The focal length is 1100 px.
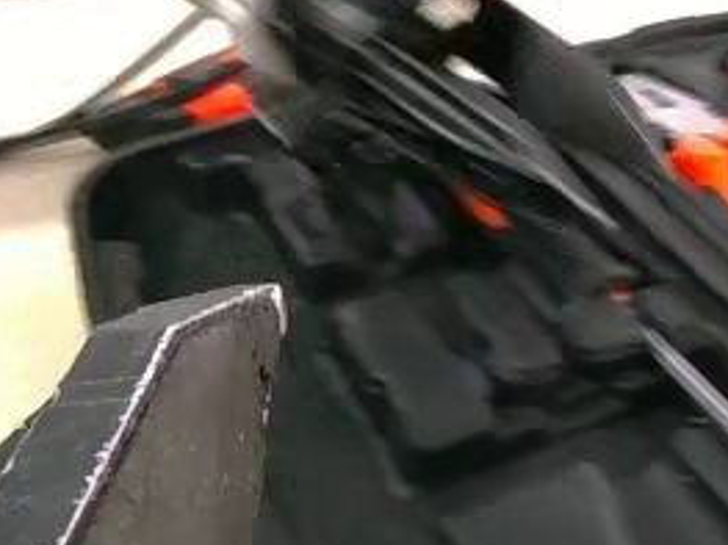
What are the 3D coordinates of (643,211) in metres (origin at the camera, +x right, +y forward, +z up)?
(0.074, 0.283, 0.016)

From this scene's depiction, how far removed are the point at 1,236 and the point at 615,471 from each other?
20.6 cm

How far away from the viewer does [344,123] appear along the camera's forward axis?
0.312 metres

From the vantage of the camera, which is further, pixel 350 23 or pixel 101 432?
pixel 350 23

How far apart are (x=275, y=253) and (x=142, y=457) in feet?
0.777

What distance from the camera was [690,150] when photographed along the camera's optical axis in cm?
31.0

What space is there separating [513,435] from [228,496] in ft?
0.518

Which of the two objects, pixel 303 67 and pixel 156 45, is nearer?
pixel 303 67

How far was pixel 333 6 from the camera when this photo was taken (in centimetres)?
27.7

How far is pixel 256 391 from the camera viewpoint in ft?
0.321

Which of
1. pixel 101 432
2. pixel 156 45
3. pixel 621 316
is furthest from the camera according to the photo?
pixel 156 45

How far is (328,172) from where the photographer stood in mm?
320

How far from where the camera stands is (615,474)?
222mm

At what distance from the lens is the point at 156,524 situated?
0.072 m

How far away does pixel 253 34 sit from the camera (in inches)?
11.38

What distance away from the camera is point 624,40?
37.0cm

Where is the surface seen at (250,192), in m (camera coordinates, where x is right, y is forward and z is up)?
(-0.030, 0.323, 0.023)

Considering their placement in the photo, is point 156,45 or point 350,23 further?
point 156,45

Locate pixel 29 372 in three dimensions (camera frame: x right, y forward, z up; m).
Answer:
(-0.082, 0.296, -0.025)

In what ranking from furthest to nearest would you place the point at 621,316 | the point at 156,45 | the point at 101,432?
1. the point at 156,45
2. the point at 621,316
3. the point at 101,432

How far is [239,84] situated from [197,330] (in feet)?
1.015

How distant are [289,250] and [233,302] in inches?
8.08

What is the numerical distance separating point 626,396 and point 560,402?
16 millimetres
